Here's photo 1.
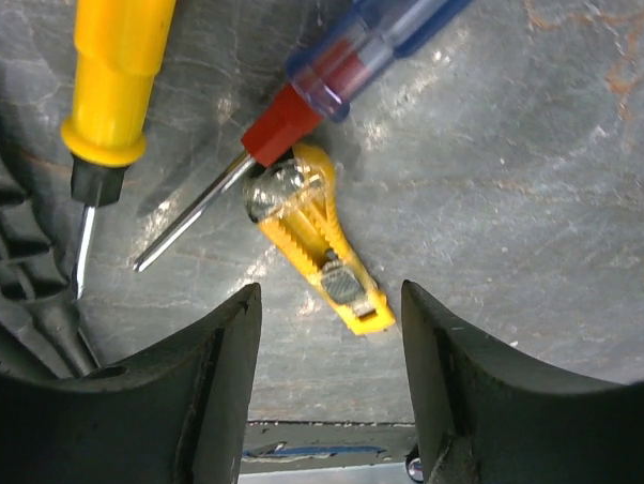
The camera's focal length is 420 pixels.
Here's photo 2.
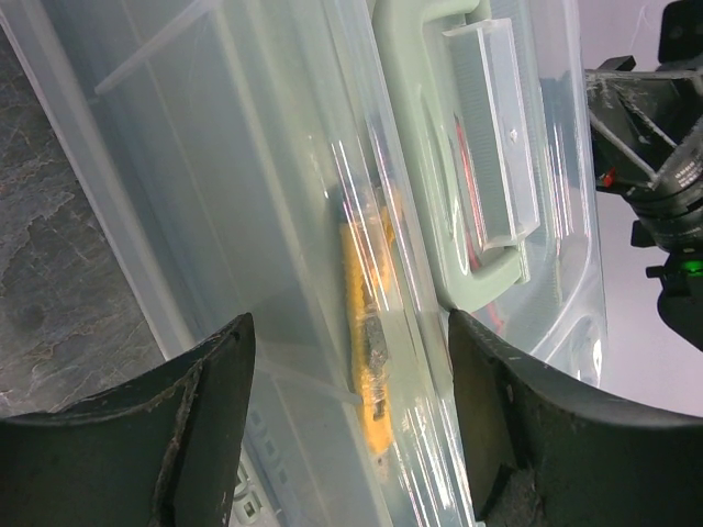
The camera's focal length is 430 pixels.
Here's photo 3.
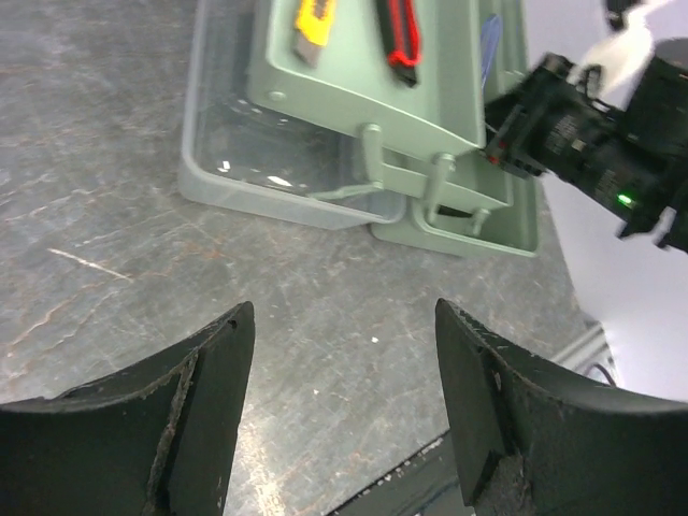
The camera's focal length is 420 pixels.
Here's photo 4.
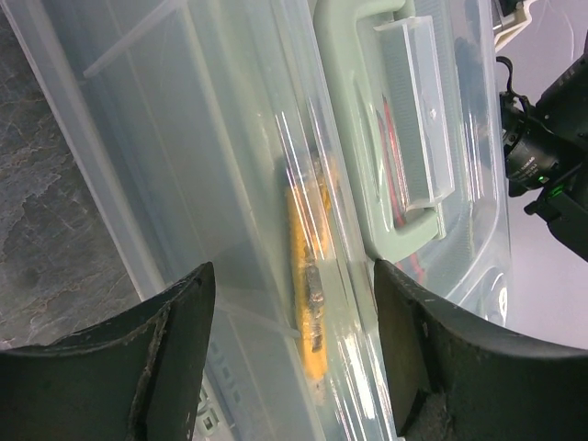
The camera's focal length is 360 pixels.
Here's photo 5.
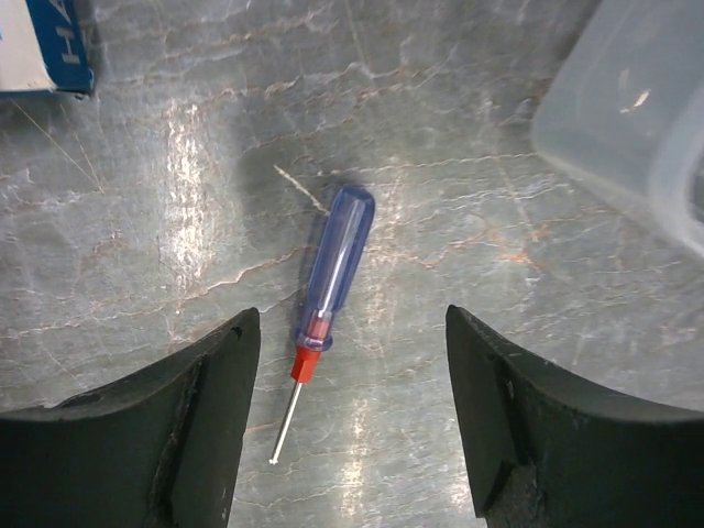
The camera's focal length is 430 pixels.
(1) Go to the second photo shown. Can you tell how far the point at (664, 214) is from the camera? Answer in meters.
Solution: 0.297 m
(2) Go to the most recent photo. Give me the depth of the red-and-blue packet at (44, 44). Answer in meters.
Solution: 0.137 m
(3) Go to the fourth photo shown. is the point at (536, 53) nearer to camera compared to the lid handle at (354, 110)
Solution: no
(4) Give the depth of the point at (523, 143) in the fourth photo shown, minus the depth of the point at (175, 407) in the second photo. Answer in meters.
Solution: 0.229 m
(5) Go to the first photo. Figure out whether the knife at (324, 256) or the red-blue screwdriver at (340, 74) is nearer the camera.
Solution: the red-blue screwdriver
